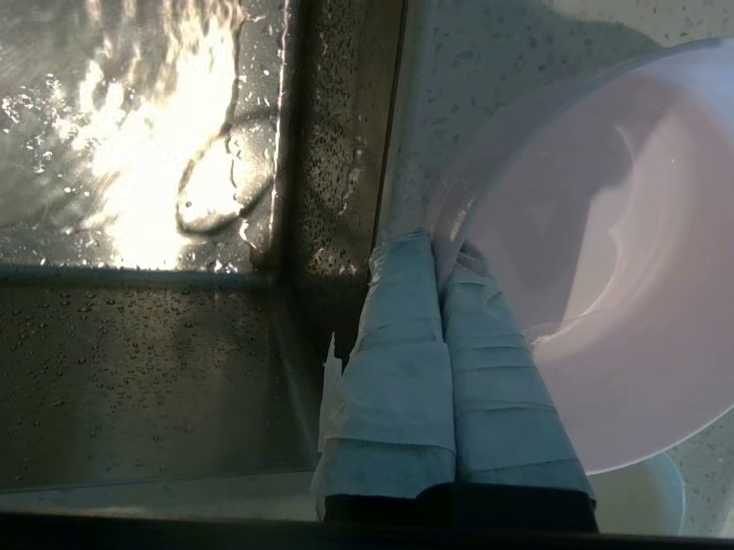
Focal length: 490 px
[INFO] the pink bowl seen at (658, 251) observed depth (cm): 19
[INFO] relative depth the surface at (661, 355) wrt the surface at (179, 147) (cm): -16
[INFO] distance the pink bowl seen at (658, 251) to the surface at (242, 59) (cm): 29
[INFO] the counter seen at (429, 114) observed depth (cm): 17
